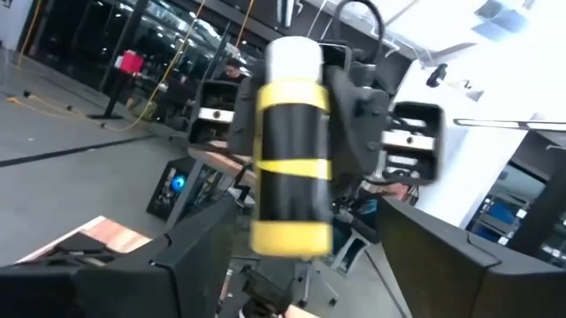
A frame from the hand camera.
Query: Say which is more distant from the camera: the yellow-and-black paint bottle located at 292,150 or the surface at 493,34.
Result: The surface at 493,34, it's more distant.
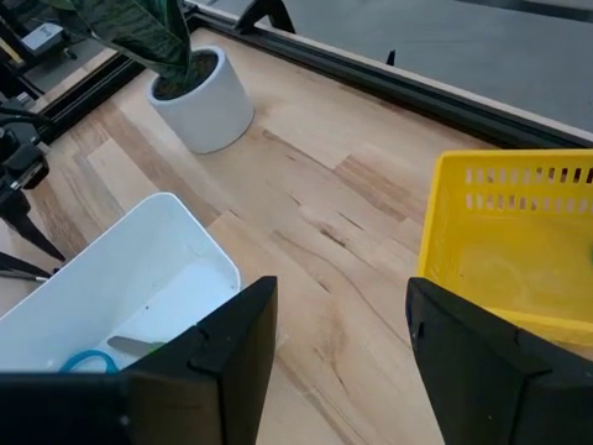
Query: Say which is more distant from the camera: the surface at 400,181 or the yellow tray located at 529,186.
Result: The surface at 400,181, it's more distant.
